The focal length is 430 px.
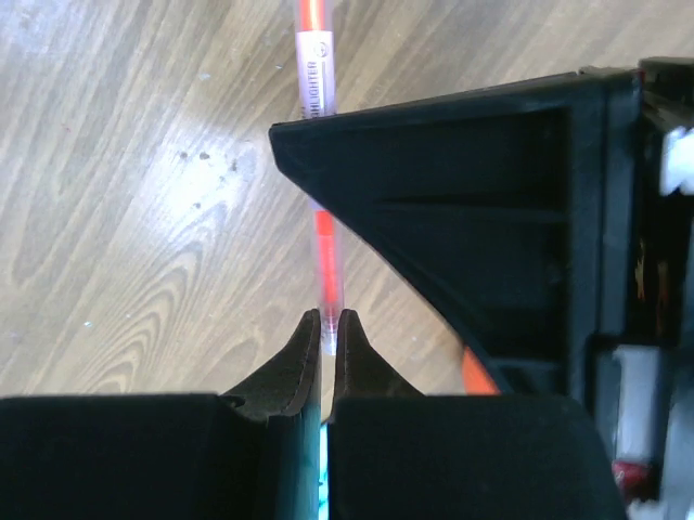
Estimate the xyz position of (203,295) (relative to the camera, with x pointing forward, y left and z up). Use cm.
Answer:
(28.0, 9.7, -2.2)

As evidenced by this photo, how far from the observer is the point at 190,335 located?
295 mm

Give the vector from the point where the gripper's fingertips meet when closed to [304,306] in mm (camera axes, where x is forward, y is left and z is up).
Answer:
(157, 27, -12)

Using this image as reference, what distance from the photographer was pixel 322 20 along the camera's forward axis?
0.11 meters

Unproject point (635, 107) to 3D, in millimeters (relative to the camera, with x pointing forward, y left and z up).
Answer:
(72, -49, 26)

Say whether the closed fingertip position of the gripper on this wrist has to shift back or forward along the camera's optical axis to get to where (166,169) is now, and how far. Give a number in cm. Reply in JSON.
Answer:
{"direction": "forward", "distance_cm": 8.1}

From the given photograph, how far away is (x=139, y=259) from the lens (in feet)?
0.84

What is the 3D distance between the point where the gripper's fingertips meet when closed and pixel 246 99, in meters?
0.14

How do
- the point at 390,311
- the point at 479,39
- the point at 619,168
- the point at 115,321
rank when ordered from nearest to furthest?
the point at 619,168, the point at 479,39, the point at 115,321, the point at 390,311

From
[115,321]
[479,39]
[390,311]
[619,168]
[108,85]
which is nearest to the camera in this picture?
[619,168]

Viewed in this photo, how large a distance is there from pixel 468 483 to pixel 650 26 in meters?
0.33

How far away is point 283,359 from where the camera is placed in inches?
3.87

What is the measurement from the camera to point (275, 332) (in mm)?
313

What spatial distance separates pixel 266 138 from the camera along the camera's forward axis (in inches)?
9.24

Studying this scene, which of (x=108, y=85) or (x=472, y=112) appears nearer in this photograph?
(x=472, y=112)

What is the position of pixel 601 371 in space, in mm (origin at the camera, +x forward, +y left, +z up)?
(88, -52, -23)

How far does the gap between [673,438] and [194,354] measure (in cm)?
28.5

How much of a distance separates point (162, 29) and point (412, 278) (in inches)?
6.83

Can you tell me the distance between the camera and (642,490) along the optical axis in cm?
9.1

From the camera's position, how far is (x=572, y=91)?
7.5cm

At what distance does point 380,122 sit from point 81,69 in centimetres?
17.2

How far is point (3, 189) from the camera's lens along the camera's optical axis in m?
0.21

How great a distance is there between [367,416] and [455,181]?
7.6 cm

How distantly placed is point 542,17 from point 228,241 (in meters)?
0.22

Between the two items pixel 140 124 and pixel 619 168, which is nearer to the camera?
pixel 619 168

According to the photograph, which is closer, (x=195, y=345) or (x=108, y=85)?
(x=108, y=85)

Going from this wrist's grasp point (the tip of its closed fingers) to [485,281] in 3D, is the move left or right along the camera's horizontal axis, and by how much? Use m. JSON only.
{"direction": "right", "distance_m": 0.039}
